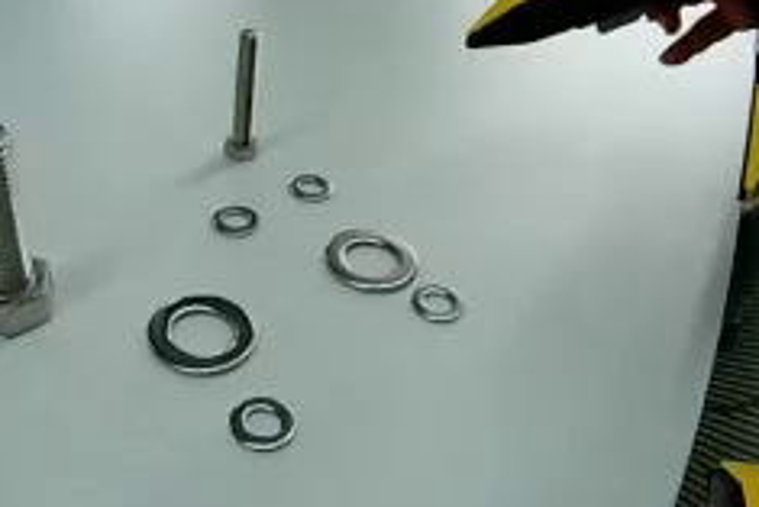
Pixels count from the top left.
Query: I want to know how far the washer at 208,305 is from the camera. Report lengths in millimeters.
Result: Approx. 236 mm.
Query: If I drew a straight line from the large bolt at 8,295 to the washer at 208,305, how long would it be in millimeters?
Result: Approx. 70 mm.
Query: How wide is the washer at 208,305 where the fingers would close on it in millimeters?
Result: Approx. 36 mm.
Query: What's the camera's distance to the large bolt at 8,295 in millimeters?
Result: Approx. 208 mm.
